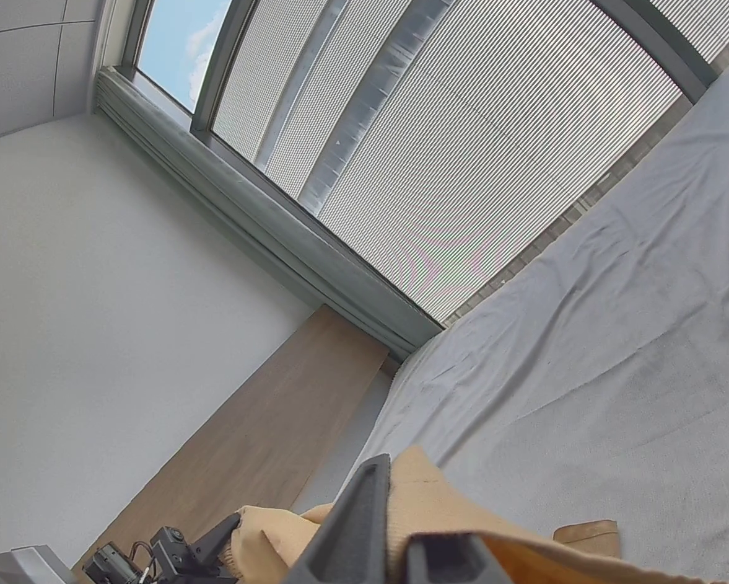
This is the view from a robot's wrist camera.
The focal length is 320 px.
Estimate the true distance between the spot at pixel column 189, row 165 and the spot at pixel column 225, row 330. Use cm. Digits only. 84.8
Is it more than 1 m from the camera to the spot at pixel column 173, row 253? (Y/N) Y
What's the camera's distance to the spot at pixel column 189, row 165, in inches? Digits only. 56.6
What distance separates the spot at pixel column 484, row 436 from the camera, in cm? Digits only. 56.2
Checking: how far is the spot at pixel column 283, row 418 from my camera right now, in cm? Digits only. 109.6
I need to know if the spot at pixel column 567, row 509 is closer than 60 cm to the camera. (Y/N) Y
